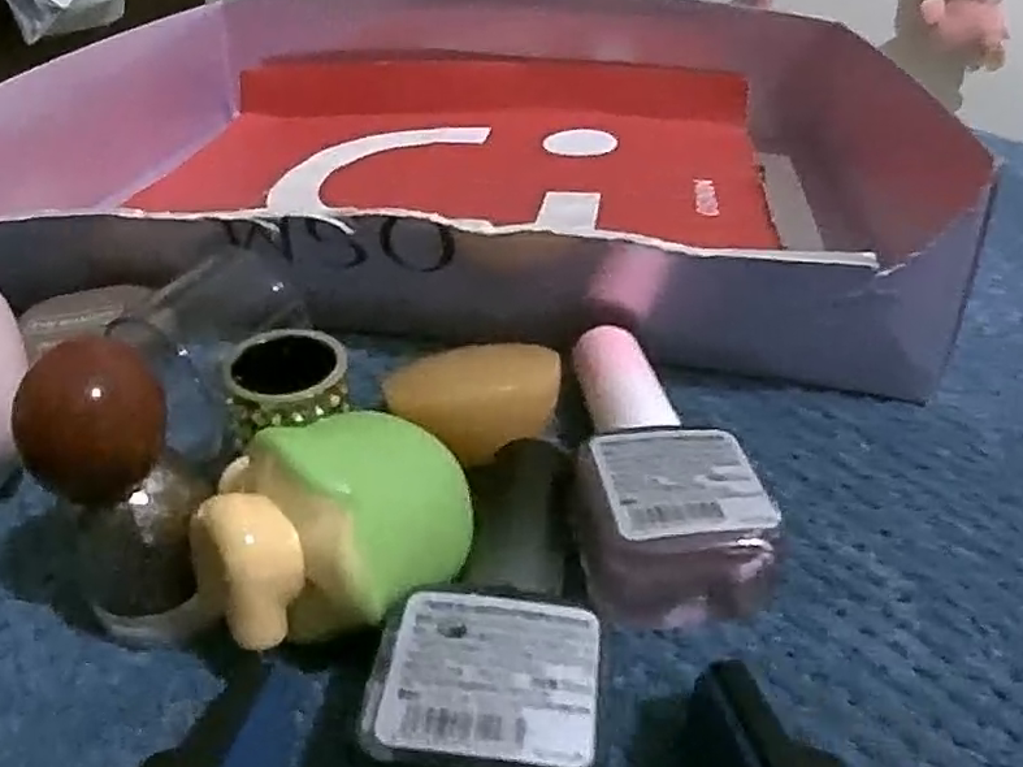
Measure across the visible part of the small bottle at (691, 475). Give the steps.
Real size ~ 3.3 cm
Edge pixels: (576, 478), (756, 474)
Size in pixels = sqrt((756 - 576)**2 + (478 - 474)**2) = 180 px
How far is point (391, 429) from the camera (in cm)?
13.2
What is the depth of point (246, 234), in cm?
18.4
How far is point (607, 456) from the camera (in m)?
0.144
